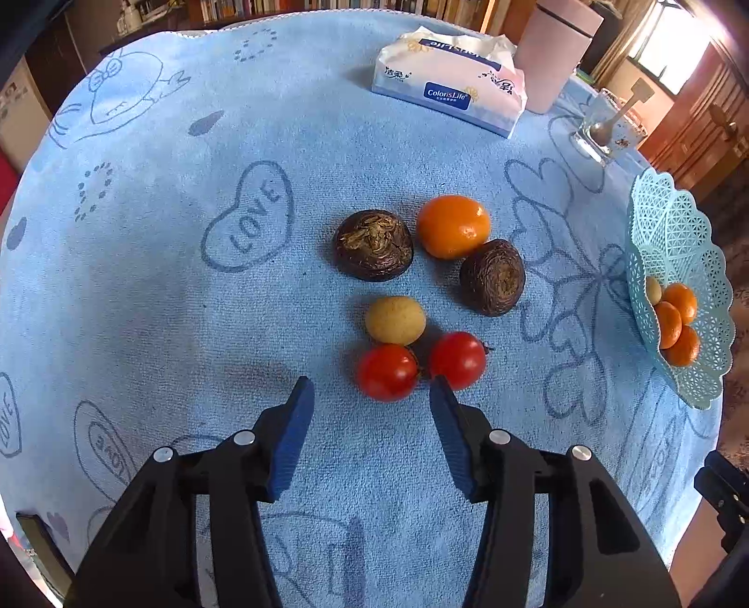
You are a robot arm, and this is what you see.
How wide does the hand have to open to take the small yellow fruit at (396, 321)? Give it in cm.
2.9 cm

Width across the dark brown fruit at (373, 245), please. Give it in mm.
41 mm

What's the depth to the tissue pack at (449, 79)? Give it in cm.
16.6 cm

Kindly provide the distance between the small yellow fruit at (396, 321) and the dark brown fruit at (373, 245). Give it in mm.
38 mm

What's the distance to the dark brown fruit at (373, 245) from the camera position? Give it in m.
0.136 m

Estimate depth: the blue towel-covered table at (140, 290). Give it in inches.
5.4 in

